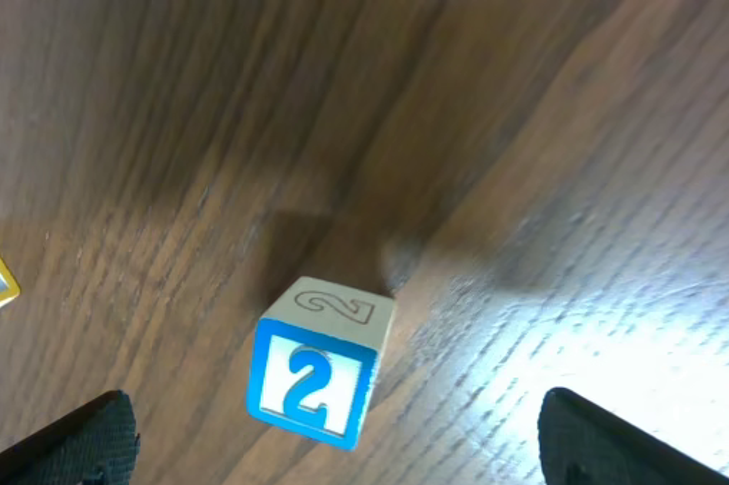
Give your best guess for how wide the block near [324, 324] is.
Somewhere near 2.9 centimeters.

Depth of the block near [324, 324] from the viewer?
The block near [324, 324] sits about 10.8 centimeters away.

